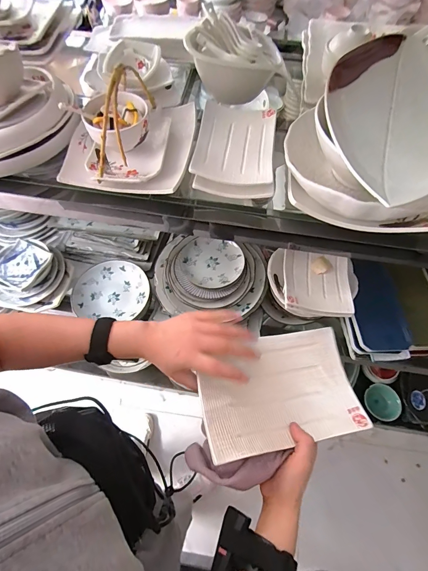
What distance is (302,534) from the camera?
1.14m

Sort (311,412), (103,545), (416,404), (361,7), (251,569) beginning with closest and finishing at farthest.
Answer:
(103,545) < (251,569) < (311,412) < (416,404) < (361,7)

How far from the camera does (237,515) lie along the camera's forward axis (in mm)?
360

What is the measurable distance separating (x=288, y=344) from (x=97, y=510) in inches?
11.88

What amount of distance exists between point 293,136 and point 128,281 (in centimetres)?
53.3

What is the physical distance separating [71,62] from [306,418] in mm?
992

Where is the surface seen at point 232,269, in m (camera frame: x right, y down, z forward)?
(0.043, -0.036, 0.700)

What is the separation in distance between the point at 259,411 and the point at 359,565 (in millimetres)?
1227

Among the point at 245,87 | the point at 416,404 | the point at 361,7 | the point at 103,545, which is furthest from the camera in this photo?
the point at 361,7

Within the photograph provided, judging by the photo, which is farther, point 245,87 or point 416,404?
point 416,404

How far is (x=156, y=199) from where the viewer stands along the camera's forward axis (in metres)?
0.57

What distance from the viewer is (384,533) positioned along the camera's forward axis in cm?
114.0

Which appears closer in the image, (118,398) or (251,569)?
(251,569)

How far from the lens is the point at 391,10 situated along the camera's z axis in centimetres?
144.7

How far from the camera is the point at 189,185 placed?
0.54 m

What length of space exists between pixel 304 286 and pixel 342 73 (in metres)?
0.39

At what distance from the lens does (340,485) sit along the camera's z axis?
120.7cm

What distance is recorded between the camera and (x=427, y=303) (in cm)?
76.9

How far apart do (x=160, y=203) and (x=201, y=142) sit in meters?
0.14

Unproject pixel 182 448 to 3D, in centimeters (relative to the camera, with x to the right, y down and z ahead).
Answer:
(-13.5, 69.2, 122.7)

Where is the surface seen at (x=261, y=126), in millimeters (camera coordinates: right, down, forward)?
(95, -319, 607)

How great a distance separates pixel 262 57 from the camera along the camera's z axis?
2.156 ft
